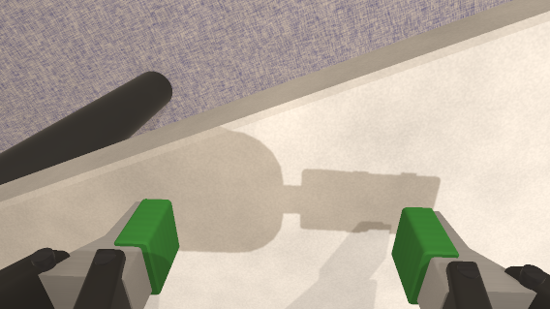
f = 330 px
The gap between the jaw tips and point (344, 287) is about 0.048 m.
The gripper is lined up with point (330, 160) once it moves 0.014 m to the right and 0.018 m up.
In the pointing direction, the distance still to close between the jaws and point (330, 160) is 0.013 m.
